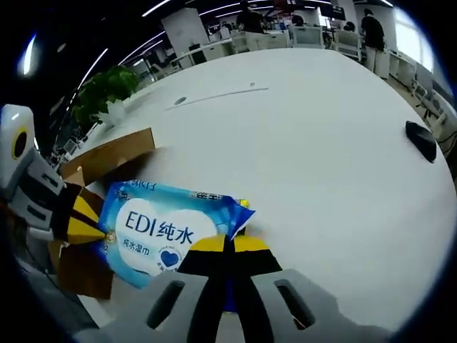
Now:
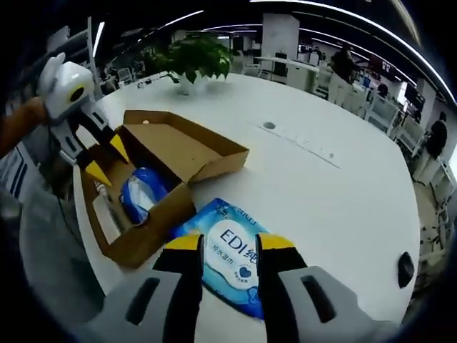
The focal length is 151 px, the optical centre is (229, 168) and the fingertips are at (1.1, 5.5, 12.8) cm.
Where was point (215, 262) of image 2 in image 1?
[132, 260]
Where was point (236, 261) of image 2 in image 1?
[153, 248]
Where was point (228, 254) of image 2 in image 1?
[141, 242]
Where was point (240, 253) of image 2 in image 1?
[152, 234]
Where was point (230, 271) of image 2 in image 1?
[153, 264]
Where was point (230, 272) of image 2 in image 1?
[152, 266]
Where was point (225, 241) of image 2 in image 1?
[132, 229]
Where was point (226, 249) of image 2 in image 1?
[137, 238]
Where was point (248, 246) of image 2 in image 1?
[157, 221]
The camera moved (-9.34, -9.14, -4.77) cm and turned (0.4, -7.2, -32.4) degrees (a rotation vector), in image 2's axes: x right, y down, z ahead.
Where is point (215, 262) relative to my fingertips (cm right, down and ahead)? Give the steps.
In image 1: (132, 260)
Lens distortion: too large to triangulate
Estimated depth ~ 16.4 cm
Right of the camera ~ -1.8 cm
Down from the camera ~ 11.9 cm
Offset = (right, down, depth) - fingertips = (-1.8, 11.9, 16.4) - (1.1, 5.5, 12.8) = (-2.9, 6.4, 3.6) cm
If I closed now, would that point be between the fingertips? no
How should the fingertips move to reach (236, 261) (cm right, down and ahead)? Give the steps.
In image 1: (153, 248)
Lens distortion: too large to triangulate
Estimated depth ~ 16.6 cm
Right of the camera ~ 0.9 cm
Down from the camera ~ 11.9 cm
Offset = (right, down, depth) - fingertips = (0.9, 11.9, 16.6) - (1.1, 5.5, 12.8) = (-0.2, 6.4, 3.8) cm
If I closed now, would that point be between the fingertips? no
